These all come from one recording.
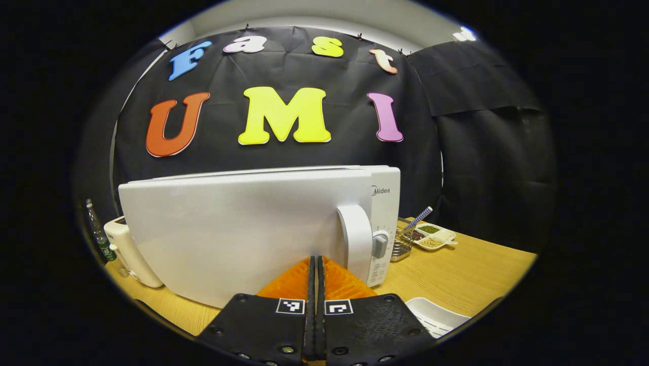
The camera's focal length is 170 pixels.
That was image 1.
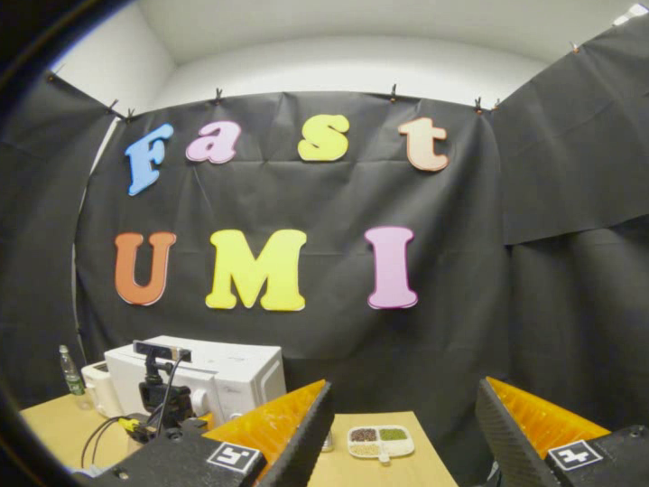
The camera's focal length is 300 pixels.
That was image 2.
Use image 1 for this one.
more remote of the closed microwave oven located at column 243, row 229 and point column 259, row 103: point column 259, row 103
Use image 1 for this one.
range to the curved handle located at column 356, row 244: 12.3 centimetres
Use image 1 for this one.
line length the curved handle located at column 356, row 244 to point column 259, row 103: 63.6 centimetres
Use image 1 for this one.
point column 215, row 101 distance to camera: 45.0 centimetres
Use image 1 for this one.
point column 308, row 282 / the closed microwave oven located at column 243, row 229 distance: 7.4 centimetres
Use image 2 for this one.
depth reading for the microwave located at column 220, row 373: 52.0 centimetres
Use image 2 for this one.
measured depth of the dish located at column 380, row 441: 54.7 centimetres
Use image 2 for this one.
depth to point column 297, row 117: 111.9 centimetres
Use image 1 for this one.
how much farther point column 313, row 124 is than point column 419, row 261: 29.0 centimetres
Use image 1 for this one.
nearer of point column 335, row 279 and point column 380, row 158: point column 335, row 279
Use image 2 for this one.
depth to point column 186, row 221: 99.0 centimetres
